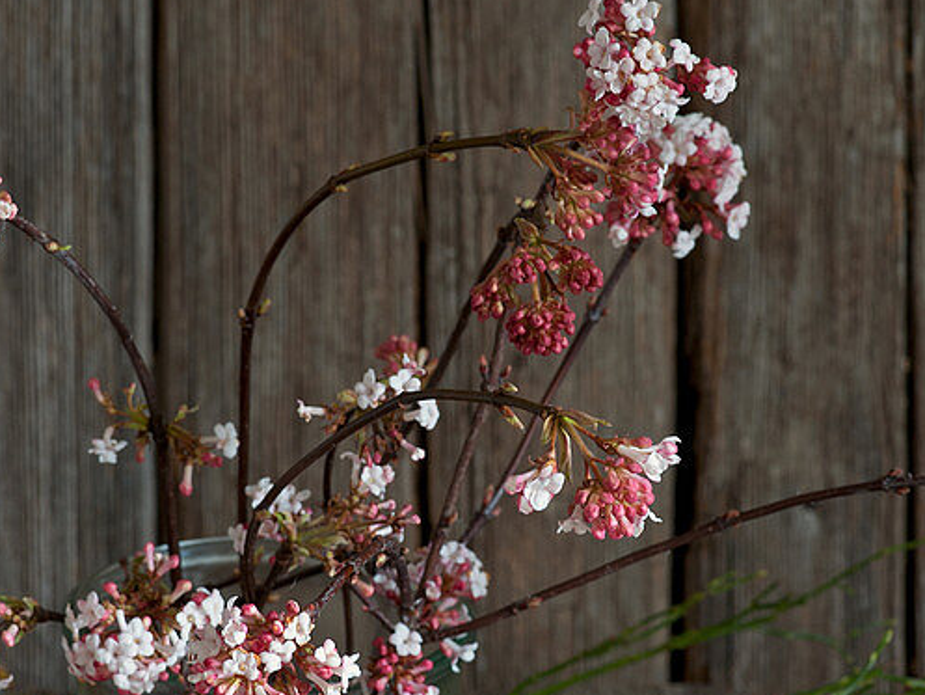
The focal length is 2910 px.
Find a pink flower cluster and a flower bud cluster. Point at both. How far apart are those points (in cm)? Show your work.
Pink flower cluster: pixel (207, 654), depth ~ 72.6 cm
Flower bud cluster: pixel (648, 135), depth ~ 73.8 cm
Difference in the image plane ~ 17.1 cm
Depth difference = 73.8 - 72.6 = 1.2 cm
Distance = sqrt(difference in the image plane**2 + depth difference**2) = sqrt(17.1**2 + 1.2**2) = 17.1 cm
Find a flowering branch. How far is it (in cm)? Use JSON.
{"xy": [749, 517], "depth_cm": 77.1}
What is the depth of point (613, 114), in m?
0.740
